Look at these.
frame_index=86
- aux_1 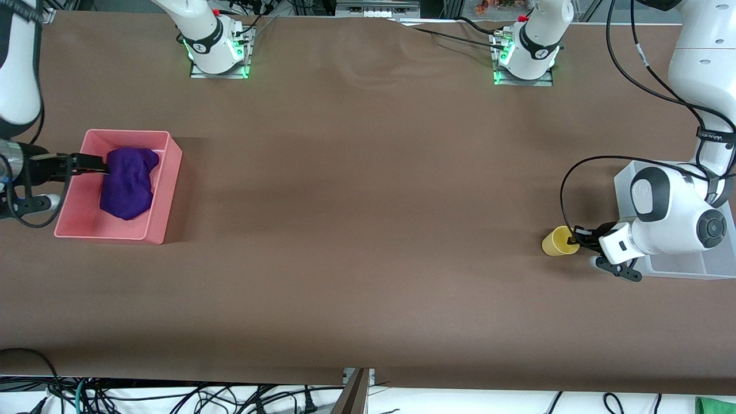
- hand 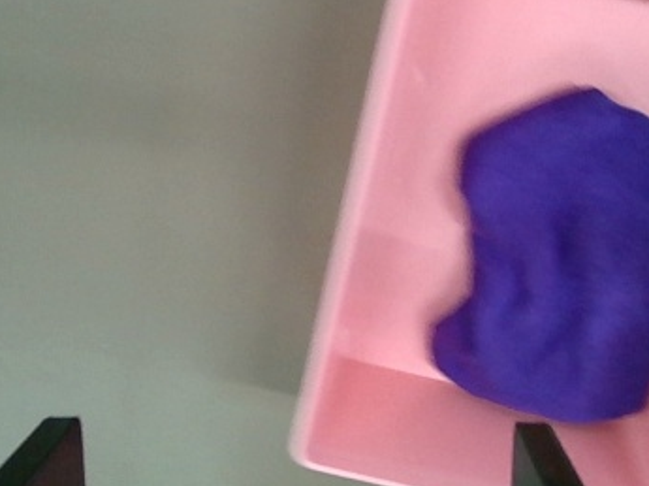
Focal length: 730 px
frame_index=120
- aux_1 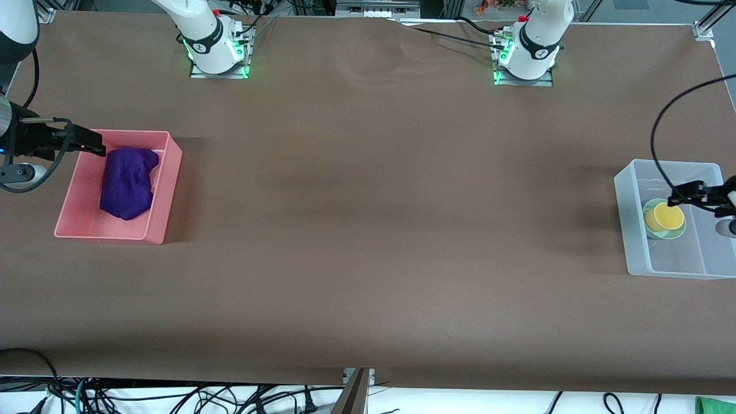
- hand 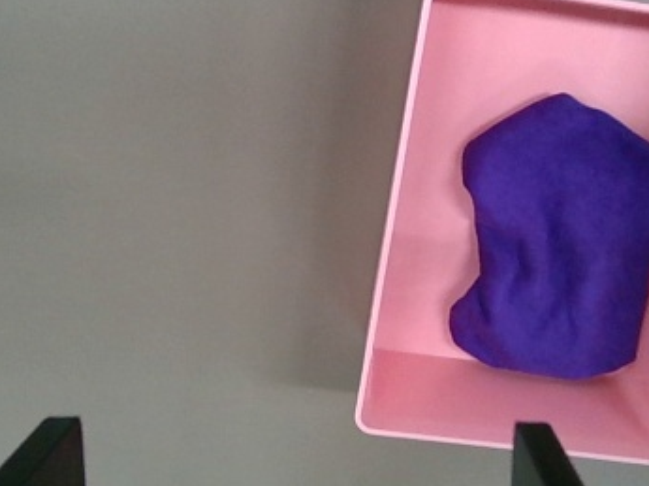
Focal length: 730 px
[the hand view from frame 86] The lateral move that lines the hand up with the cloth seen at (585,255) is 15.9 cm right.
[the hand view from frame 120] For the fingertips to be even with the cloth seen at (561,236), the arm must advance 39.4 cm.
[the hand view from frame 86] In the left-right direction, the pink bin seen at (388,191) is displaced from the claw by 3.6 cm right.
